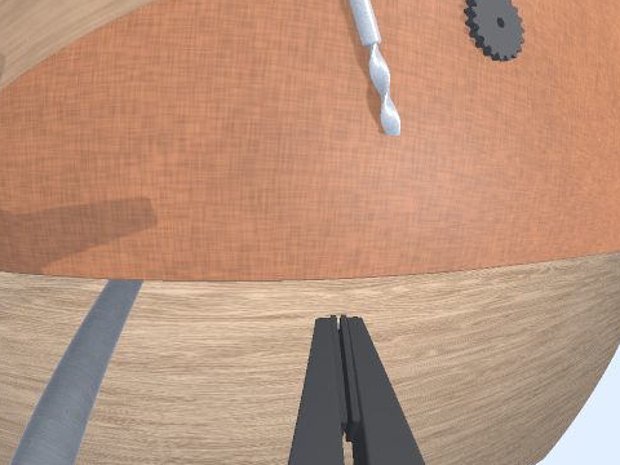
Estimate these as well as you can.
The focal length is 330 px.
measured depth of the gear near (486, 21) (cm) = 16
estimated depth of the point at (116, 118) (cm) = 14
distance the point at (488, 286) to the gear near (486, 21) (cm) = 155
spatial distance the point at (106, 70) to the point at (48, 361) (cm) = 150
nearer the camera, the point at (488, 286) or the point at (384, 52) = point at (384, 52)
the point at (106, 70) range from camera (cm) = 13
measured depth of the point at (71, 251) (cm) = 16
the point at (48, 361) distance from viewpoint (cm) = 101
